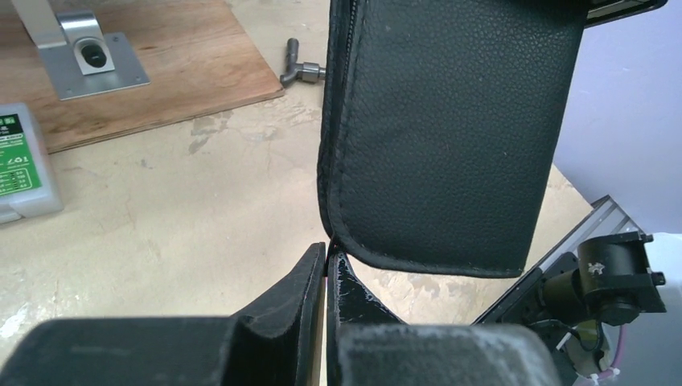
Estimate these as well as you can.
Hey, which is nearer the camera, the surface at [490, 284] or the surface at [62, 364]? Tell me briefly. Answer: Should be the surface at [62, 364].
what depth is the surface at [35, 71] at
Use centimeters. Tell me briefly. Answer: Approximately 40.7 centimetres.
From the camera's point of view, is the surface at [219, 117] or the surface at [523, 92] farther away? Tell me briefly. Answer: It would be the surface at [219, 117].
What's the depth to the surface at [661, 33], in centimeters? Tell me briefly. Answer: Approximately 49.7 centimetres.
Could you estimate how far the surface at [305, 227] is from the camera, in centimeters? Tell me briefly. Answer: Its depth is about 43.0 centimetres.
Can you measure the surface at [62, 364] to the surface at [523, 92], in centimeters? Tell me briefly. Answer: ~14.2 centimetres
